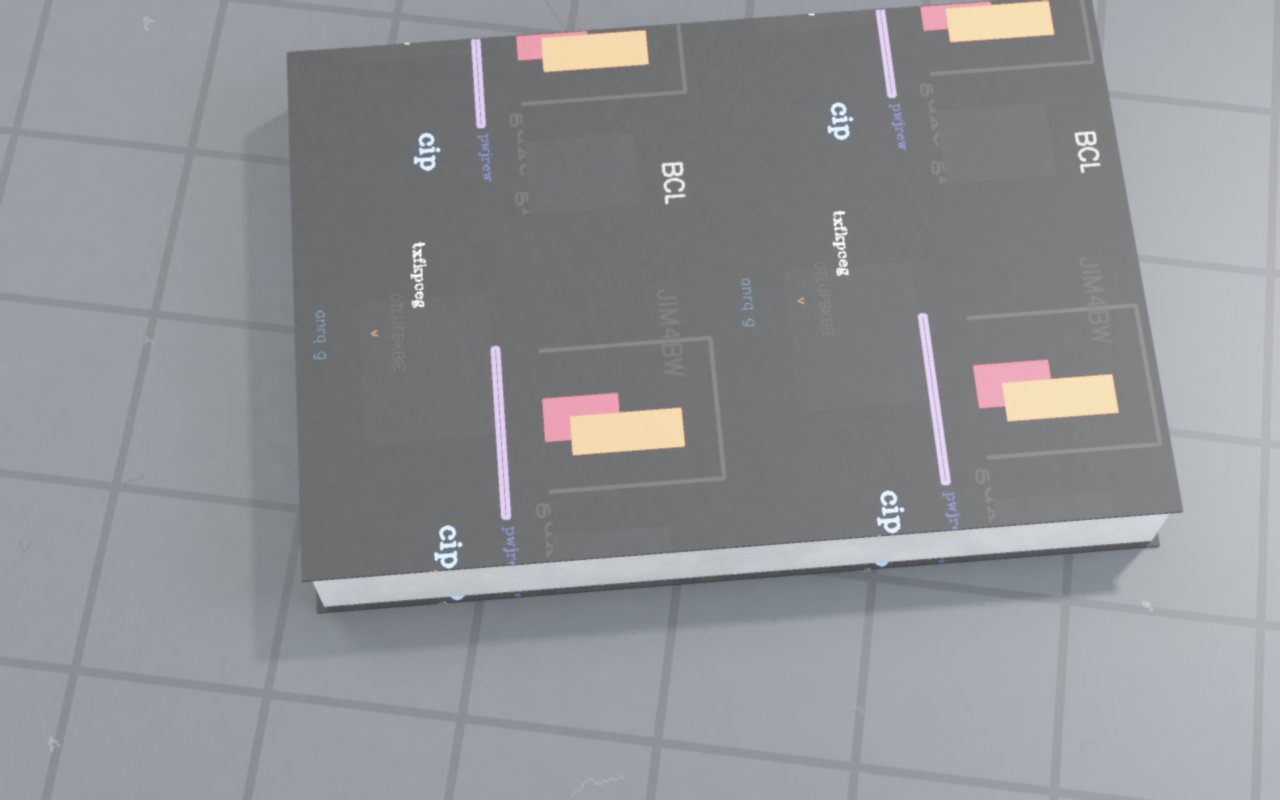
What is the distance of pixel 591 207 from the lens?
23.76 inches

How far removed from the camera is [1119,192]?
1.984 feet

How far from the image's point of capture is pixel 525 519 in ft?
1.876

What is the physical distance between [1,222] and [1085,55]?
0.992 ft

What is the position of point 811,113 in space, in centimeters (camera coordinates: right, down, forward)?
(4.6, -7.7, 61.4)

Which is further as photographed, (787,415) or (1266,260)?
(1266,260)

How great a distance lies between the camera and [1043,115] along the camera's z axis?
61.3cm

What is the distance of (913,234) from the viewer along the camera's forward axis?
1.970ft

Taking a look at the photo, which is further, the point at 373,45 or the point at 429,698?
the point at 373,45

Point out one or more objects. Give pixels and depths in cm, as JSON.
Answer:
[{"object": "book", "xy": [716, 305], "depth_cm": 59.3}]

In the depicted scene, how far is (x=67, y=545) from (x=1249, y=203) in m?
0.336

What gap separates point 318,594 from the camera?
59.4cm

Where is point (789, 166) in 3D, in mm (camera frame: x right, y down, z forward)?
(40, -62, 608)

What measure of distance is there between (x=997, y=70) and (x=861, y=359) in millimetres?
94

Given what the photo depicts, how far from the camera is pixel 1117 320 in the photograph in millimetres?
591

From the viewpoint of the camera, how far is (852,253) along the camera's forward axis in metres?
0.598

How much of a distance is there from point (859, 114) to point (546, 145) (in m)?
0.085
